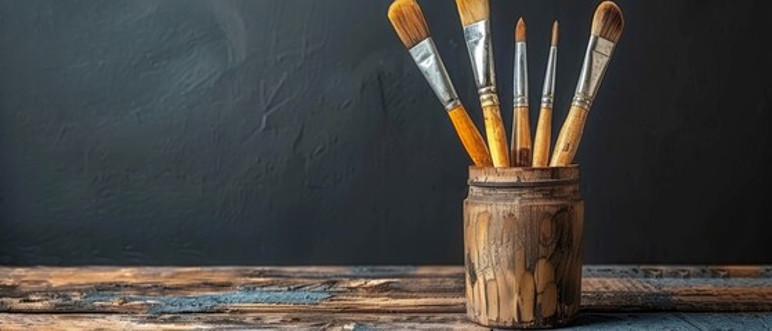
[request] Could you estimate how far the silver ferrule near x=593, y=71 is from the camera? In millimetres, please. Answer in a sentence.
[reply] The camera is separated from the silver ferrule near x=593, y=71 by 880 mm.
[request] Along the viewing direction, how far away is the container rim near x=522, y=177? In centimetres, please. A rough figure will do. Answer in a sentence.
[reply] The container rim near x=522, y=177 lies at roughly 84 cm from the camera.
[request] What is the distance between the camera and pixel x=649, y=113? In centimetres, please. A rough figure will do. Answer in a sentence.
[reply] The distance from the camera to pixel x=649, y=113 is 117 cm.
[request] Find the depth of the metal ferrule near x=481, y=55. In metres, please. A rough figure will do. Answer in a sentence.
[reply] In this image, the depth of the metal ferrule near x=481, y=55 is roughly 0.88 m.
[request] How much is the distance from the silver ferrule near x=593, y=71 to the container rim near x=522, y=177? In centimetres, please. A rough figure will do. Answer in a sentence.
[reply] Taking depth into account, the silver ferrule near x=593, y=71 and the container rim near x=522, y=177 are 10 cm apart.
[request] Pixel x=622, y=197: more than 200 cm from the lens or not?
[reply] no
